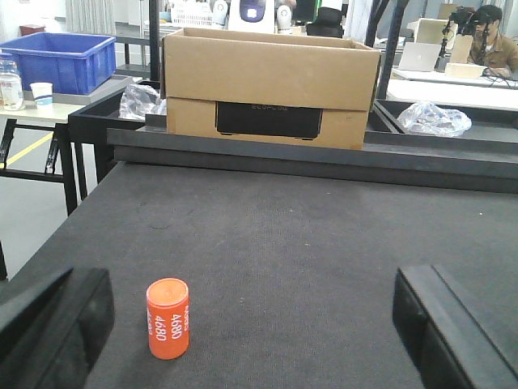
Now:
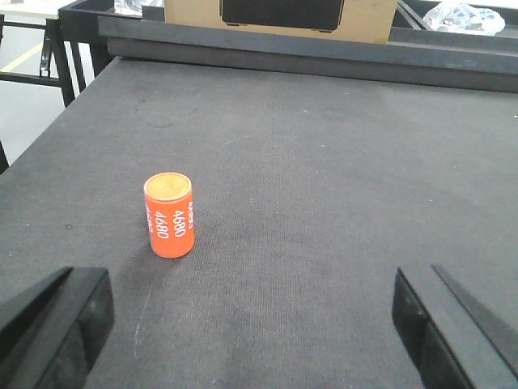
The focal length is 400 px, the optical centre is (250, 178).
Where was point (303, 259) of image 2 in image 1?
[288, 358]
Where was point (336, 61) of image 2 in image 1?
[317, 164]
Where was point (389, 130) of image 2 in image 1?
[367, 229]
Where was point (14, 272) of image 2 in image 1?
hidden
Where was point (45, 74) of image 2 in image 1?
[50, 171]
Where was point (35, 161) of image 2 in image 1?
[45, 265]
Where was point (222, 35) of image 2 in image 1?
[216, 143]
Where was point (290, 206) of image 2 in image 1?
[277, 305]
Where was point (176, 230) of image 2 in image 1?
[173, 333]
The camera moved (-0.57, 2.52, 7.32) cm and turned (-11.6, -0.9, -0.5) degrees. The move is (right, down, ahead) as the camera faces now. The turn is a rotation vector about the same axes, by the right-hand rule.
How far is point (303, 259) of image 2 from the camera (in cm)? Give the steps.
In image 1: (288, 358)
Lens distortion: small
Corrected for the turn = (288, 358) rotated by (11.6, 0.9, 0.5) degrees = (291, 268)
Disparity in x = 291 − 303 = -12 px
Pixels from centre = 291 − 250 = 41 px
Depth = (focal length × move right − pixels from centre × move ahead) / disparity = (400 × (-0.57) − 41 × 7.32) / (-12) = (-228 − 300.12) / (-12) = -528.12 / (-12) = 44.0 cm
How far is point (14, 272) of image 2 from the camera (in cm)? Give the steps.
In image 1: hidden, so can't triangulate
Depth by eye ≈ 39.3 cm
